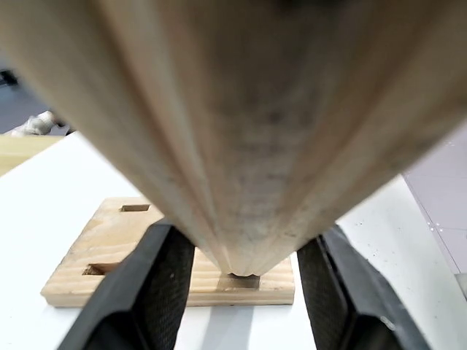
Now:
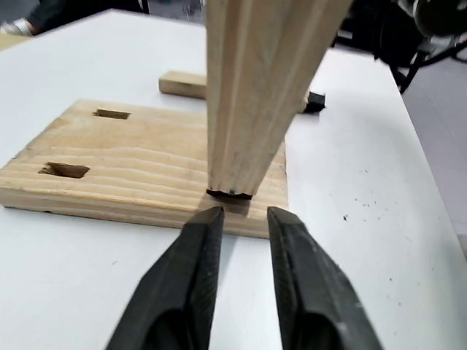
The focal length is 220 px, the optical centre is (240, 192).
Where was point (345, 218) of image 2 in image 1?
hidden
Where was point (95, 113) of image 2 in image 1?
[121, 209]
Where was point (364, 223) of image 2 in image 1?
hidden
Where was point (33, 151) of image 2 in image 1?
[75, 255]
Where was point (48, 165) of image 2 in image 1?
[89, 266]
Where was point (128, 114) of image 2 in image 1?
[148, 206]
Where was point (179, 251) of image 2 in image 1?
on the gripper
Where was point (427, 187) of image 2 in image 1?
[420, 229]
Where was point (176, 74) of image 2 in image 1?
hidden
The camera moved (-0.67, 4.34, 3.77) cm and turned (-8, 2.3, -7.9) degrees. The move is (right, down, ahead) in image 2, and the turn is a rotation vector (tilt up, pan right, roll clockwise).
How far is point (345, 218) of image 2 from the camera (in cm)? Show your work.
Match in image 1: hidden, so can't triangulate
Estimated depth ≈ 21.1 cm
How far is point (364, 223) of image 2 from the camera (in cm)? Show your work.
Match in image 1: hidden, so can't triangulate
Estimated depth ≈ 20.8 cm
